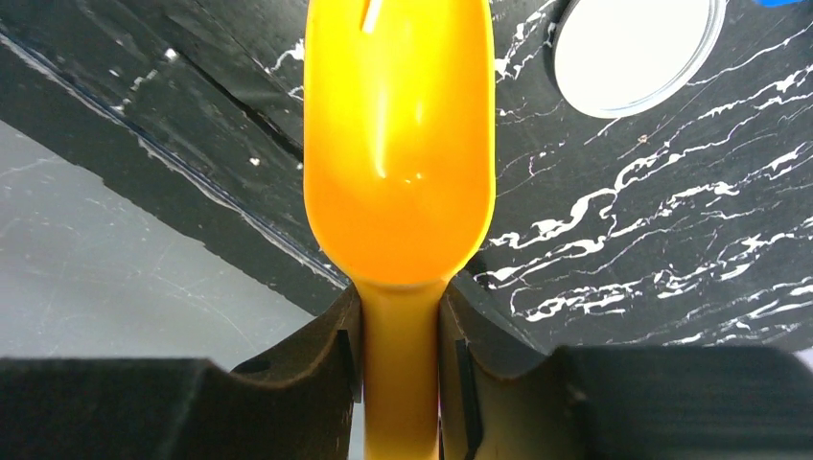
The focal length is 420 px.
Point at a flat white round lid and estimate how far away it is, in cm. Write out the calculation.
Location: (637, 49)
Endpoints: (553, 59), (706, 59)
Size in the image = 706 - 553 = 153 px
Physical size ~ 8.4 cm
Distance from the camera = focal length * physical size / size in the image = 420 * 8.4 / 153 = 23.1 cm
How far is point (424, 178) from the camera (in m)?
0.146
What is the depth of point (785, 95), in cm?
25.5
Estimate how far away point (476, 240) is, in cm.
12.7
